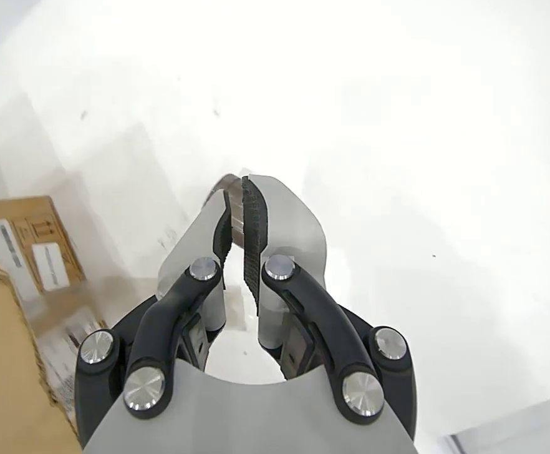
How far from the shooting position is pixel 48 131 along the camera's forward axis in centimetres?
31.9

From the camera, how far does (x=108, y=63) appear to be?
289 mm

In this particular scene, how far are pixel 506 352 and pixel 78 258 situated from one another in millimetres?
432

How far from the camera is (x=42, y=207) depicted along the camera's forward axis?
12.39 inches

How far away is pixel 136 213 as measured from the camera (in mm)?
314

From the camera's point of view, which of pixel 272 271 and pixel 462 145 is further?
pixel 462 145

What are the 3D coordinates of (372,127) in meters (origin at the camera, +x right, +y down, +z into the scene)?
(0.081, -0.084, 0.250)

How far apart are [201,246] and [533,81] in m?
0.287

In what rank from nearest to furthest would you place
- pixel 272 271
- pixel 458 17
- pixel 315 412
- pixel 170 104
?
pixel 315 412, pixel 272 271, pixel 458 17, pixel 170 104

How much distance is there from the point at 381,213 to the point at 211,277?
207 mm

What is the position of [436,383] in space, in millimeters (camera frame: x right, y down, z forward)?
(141, 138, 279)

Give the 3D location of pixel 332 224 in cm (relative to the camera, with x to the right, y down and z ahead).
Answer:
(4.8, -0.1, 27.3)

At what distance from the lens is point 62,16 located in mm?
288

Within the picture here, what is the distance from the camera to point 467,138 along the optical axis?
23.7cm

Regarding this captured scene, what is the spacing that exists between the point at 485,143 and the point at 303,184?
0.507ft

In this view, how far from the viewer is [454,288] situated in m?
0.261

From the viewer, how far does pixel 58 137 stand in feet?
1.044

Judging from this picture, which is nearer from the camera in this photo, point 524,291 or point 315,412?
point 315,412

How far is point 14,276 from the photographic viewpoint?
0.873ft

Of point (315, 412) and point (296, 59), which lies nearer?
point (315, 412)

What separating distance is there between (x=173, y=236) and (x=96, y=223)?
0.310 ft

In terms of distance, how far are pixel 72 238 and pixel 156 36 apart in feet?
0.786

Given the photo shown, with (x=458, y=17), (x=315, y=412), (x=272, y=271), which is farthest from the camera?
(x=458, y=17)
